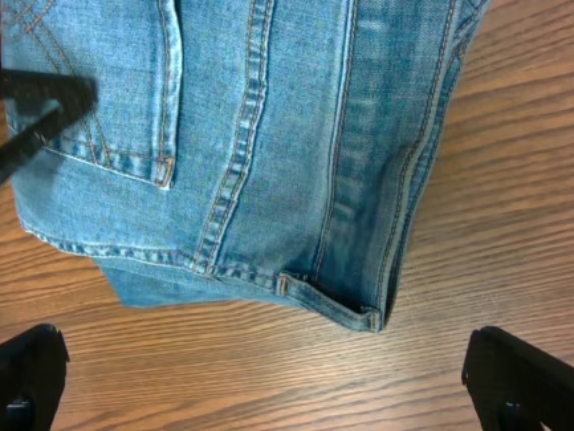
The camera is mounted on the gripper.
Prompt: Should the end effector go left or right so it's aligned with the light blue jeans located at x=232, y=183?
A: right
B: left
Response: B

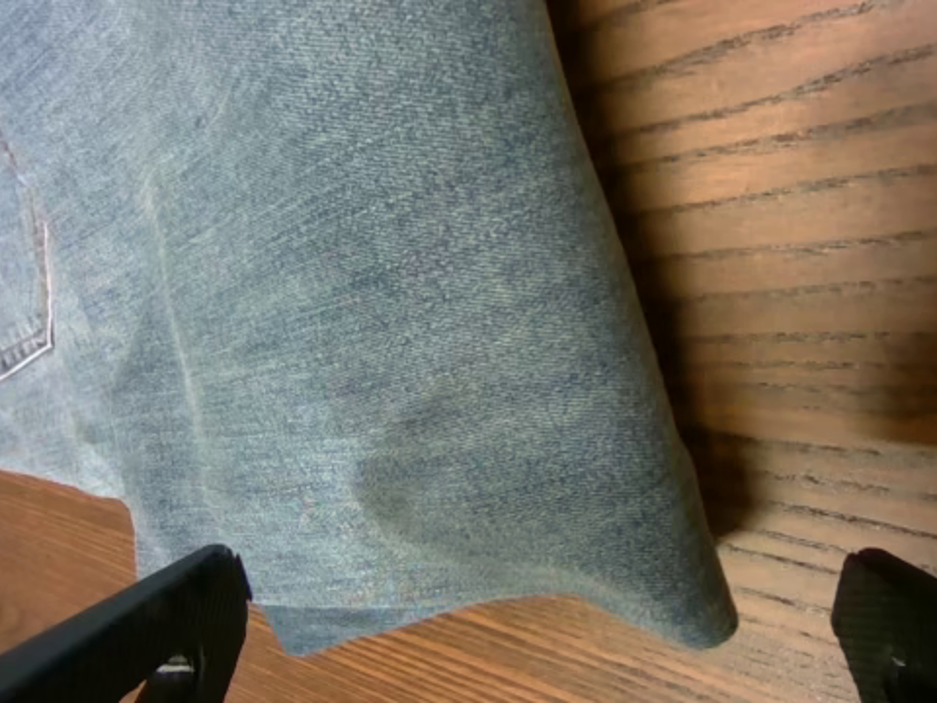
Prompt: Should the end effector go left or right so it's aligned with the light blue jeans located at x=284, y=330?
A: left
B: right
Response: A

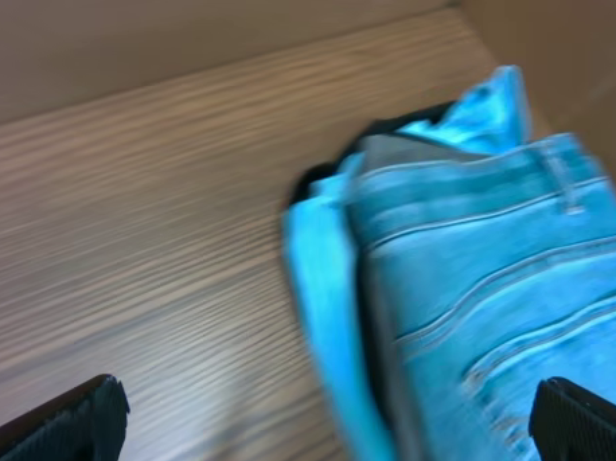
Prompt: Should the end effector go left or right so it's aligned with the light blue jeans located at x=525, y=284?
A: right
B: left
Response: A

